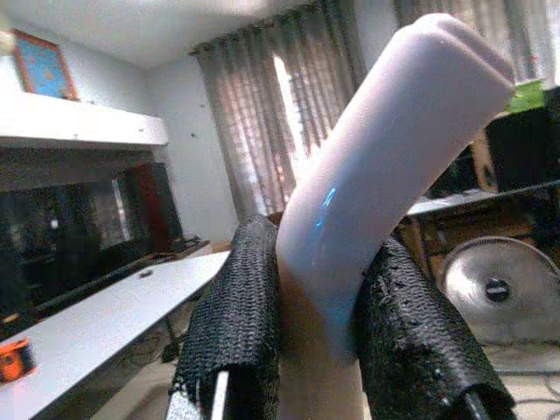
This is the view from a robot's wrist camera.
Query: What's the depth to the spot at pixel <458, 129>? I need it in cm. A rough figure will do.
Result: 7 cm.
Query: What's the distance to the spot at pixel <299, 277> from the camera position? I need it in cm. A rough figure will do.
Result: 7 cm.
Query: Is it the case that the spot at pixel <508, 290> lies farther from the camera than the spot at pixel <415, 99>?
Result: Yep.
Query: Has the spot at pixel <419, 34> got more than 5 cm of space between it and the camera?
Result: Yep.
